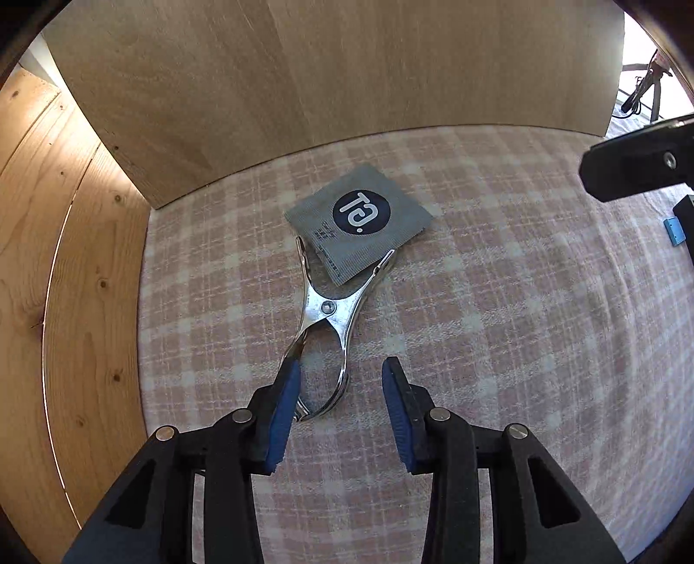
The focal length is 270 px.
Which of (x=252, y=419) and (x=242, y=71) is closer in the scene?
(x=252, y=419)

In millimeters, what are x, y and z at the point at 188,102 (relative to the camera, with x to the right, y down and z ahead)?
(-123, -149, 143)

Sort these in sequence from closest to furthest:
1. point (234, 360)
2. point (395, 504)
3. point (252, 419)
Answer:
point (252, 419)
point (395, 504)
point (234, 360)

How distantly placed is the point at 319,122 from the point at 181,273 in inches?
6.87

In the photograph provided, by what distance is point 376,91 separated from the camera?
174 mm

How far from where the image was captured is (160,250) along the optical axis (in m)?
0.211

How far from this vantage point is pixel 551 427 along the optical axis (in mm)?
114

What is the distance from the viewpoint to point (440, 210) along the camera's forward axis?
0.174 metres

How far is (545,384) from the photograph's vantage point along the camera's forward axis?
124 millimetres

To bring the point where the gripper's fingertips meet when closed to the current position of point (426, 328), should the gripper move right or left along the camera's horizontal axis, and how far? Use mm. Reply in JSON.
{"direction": "right", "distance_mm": 48}

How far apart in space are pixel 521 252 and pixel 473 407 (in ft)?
0.348

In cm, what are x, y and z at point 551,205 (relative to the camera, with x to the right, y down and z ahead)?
(16.6, -6.8, 15.8)

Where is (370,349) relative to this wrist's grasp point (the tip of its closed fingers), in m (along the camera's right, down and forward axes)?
(0.015, 0.000, 0.023)

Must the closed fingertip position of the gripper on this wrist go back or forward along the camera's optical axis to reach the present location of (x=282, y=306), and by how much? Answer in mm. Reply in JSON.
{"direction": "forward", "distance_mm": 41}

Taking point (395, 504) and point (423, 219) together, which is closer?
point (395, 504)

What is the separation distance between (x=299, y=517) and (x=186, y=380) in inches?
5.04

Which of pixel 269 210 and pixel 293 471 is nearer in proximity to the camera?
pixel 293 471

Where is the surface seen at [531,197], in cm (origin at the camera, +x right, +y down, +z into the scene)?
(14.8, -7.4, 16.4)

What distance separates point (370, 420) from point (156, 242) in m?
0.249

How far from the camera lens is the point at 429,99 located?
0.593 ft

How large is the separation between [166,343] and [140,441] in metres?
0.096

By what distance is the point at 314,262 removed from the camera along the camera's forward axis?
17.4 centimetres

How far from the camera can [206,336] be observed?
0.175 metres

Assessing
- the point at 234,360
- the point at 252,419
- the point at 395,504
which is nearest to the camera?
the point at 252,419

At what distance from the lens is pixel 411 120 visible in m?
0.198

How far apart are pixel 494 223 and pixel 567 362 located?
0.357 feet

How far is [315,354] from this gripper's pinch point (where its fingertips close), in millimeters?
31
